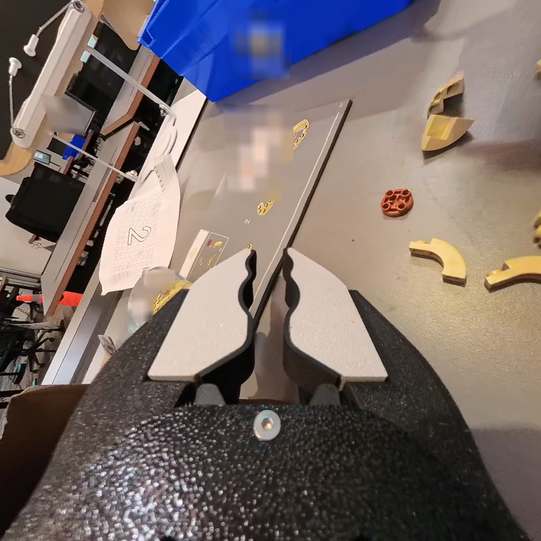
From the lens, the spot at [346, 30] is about 19.1 cm away.
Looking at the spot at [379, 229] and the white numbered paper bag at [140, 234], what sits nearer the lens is the spot at [379, 229].
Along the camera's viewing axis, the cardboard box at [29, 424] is 24.4 cm out.
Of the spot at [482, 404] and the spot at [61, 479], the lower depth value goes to the spot at [61, 479].
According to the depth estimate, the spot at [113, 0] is 122.2 cm from the camera.
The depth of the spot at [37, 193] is 192.9 cm.
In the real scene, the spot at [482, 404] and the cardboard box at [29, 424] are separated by 39.2 cm, point to point.
